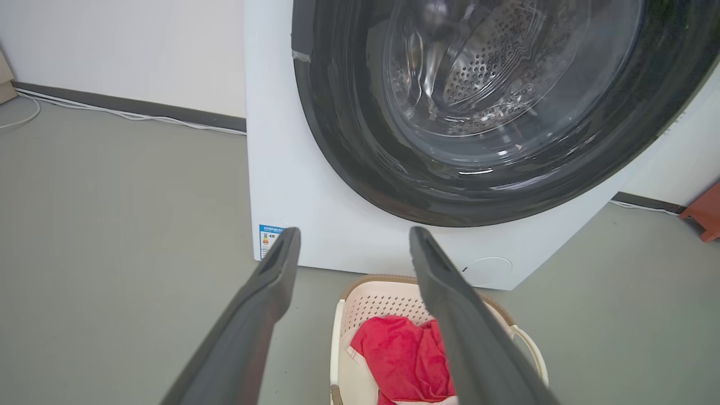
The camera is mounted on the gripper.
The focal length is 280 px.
Camera distance of pixel (658,382), in millimeters? Digits only.
590
Find which of pixel (262,89) and pixel (74,226) lies farther from the camera.
pixel (74,226)
What is the depth value of pixel (657,265), in millimeters? Digits only.
937
Between pixel (157,126) and pixel (262,89), how far is it, in millimeters? Digits only.
757
Pixel (157,126) vs pixel (147,338): is the first one farther from the camera?
Yes
Depth of pixel (364,390) from the viewer, in millimeters? Digits only.
452
Could you work out the distance between pixel (658,382) and pixel (147,338), in millimeters? Digits only.
1066
